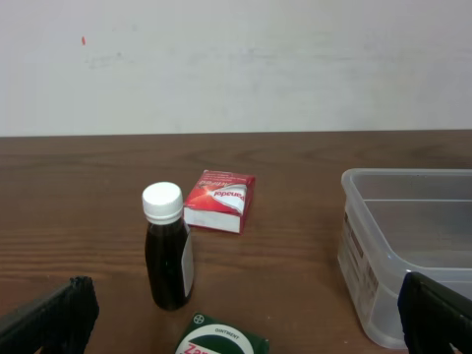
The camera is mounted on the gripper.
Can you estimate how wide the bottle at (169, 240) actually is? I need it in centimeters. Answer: 3.8
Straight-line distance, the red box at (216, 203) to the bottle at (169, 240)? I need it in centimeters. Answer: 12.3
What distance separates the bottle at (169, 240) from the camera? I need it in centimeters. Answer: 24.8
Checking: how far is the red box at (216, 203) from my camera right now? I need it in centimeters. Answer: 36.6
